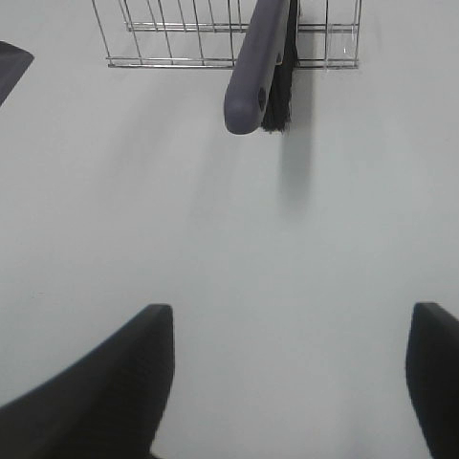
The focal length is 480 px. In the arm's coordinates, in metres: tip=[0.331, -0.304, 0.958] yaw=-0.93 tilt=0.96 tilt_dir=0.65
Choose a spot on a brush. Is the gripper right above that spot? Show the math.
Brush: pixel (255, 66)
Where the gripper would land: below the image
Offset right in the image ≈ -0.022 m
Offset up in the image ≈ 0.252 m
Image right, in the arm's axes = (cos(yaw), sin(yaw)) = (cos(-0.93), sin(-0.93)) = (0.598, -0.802)
Image up, in the arm's axes = (-sin(yaw), cos(yaw)) = (0.802, 0.598)
Move = offset right × image right + offset up × image up = -0.022 × (0.598, -0.802) + 0.252 × (0.802, 0.598) = (0.189, 0.168) m
New position = tip + move = (0.331, -0.304) + (0.189, 0.168) = (0.520, -0.136) m
Length of the move = √(0.189² + 0.168²) = 0.253 m
Lined up (within 0.02 m)? 0.253 ≥ 0.02, so no
